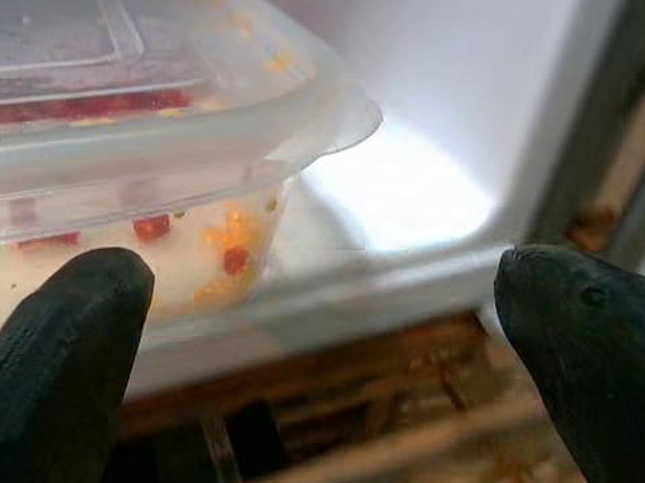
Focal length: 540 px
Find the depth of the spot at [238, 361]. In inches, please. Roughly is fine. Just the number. 7
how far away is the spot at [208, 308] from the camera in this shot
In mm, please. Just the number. 159
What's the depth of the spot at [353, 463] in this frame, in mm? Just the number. 168
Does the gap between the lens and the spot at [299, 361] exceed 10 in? nope
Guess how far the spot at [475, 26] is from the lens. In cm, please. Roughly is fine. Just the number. 19
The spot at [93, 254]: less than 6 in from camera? yep
